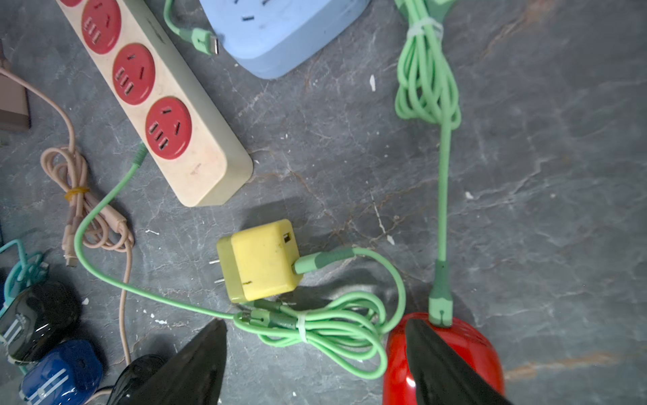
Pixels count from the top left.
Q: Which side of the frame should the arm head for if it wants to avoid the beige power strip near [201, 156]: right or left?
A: right
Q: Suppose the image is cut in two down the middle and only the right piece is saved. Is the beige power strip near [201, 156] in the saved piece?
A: no
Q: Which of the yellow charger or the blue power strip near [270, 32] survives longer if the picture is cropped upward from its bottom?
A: the blue power strip
